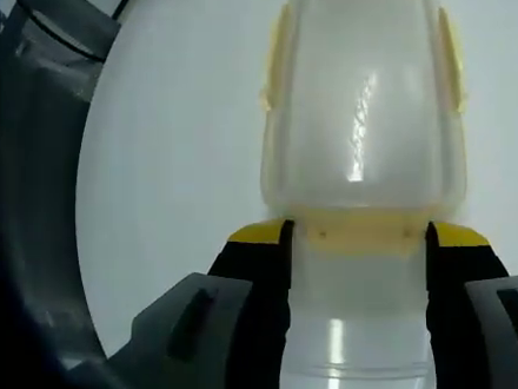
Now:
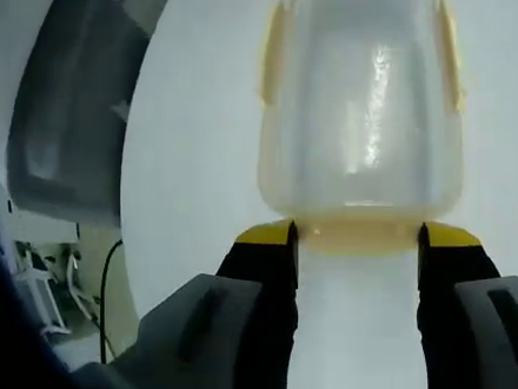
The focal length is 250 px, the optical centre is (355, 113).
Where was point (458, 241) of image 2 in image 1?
on the gripper
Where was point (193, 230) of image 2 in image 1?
out of view
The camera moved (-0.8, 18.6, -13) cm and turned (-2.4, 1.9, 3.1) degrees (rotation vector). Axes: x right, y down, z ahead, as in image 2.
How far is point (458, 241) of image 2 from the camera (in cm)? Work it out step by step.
In image 1: it moves with the camera, so can't triangulate
Estimated depth ≈ 8.5 cm
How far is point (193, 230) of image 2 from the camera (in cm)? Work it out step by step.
In image 1: out of view, so can't triangulate
Estimated depth ≈ 18.1 cm
